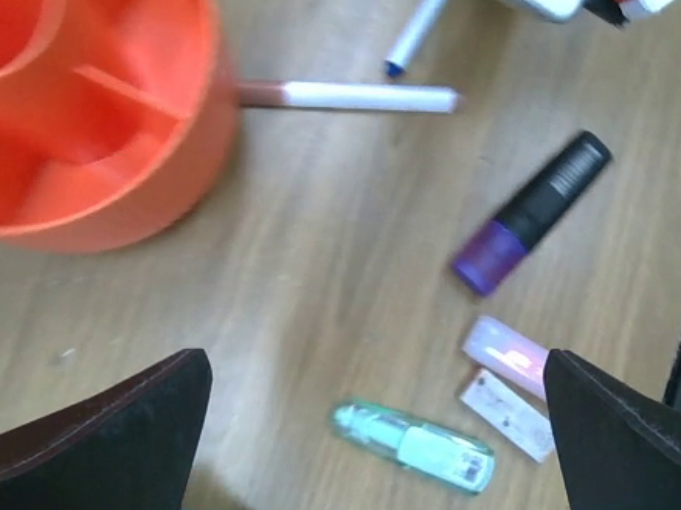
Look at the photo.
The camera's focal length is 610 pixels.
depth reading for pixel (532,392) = 306 millimetres
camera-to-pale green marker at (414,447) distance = 295 millimetres
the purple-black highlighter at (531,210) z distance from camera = 306 millimetres
